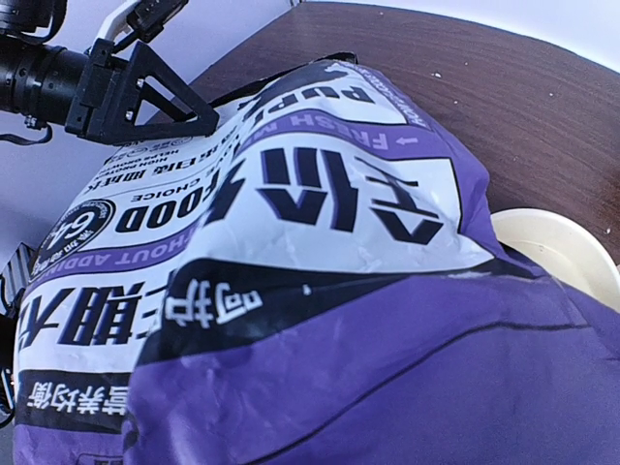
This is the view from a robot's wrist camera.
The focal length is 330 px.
> Can you tell if point [431, 75] is closer to the camera than point [268, 52]?
(A) Yes (B) No
A
> From the camera, how far is point [490, 105]?
(A) 297 mm (B) 188 mm
A
> In terms of depth, which comes first from the camera: point [498, 27] or point [183, 12]?
(A) point [183, 12] (B) point [498, 27]
B
> From where this photo was taken, how far away is point [518, 74]?
(A) 200 mm (B) 494 mm (C) 127 mm (D) 314 mm
D
> What is the true 3D distance from point [431, 75] to point [518, 74]?
(A) 66 mm (B) 113 mm
B
> If I drew a straight line from point [183, 12] to point [449, 66], how long would it be?
(A) 446 mm (B) 280 mm
A
> Range to point [449, 66]?
(A) 345 mm (B) 165 mm (C) 721 mm (D) 1506 mm
A
